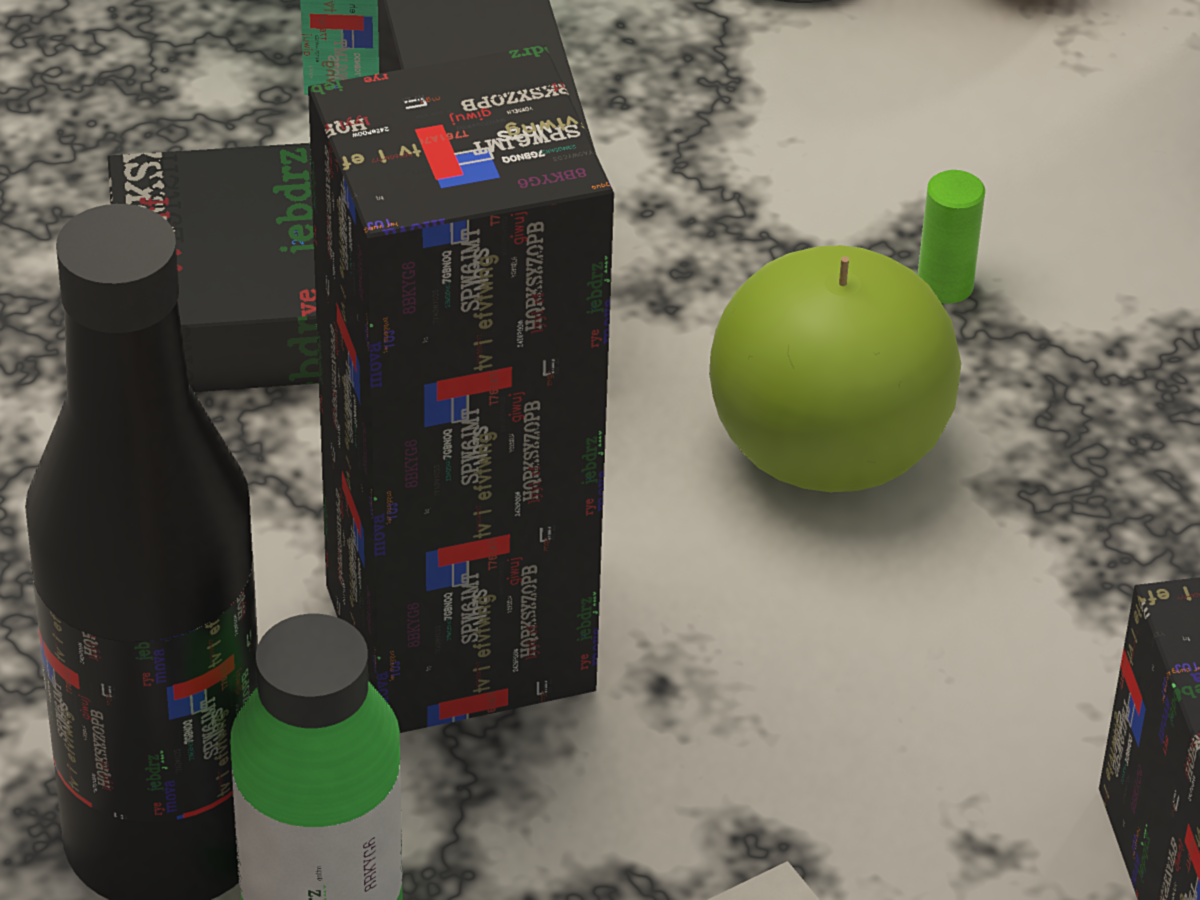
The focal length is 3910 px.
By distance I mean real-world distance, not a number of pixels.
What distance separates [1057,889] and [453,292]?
25.7 cm

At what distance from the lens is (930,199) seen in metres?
1.291

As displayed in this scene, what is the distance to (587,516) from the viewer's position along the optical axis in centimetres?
113.4

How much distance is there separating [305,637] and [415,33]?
0.283m

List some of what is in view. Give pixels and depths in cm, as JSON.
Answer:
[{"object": "cylinder", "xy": [951, 234], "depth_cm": 129.5}]

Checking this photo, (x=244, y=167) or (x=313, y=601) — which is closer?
(x=313, y=601)

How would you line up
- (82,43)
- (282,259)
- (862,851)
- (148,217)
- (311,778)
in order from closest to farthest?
(148,217), (311,778), (862,851), (282,259), (82,43)

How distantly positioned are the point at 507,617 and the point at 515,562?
0.076 ft

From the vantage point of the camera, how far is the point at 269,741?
1.056 meters

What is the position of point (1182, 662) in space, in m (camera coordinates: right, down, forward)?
(0.161, 0.059, 1.083)

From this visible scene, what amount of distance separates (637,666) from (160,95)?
0.315m

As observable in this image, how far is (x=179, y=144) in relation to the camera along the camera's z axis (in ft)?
4.482

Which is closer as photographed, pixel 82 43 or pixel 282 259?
pixel 282 259

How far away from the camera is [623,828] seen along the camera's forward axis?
1.153 meters

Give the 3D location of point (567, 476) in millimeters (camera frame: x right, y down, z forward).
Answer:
(-9, 8, 1119)

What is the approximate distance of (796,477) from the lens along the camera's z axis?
4.021ft

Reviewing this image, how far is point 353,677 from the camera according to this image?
1.046 metres

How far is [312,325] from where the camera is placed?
126.3 cm
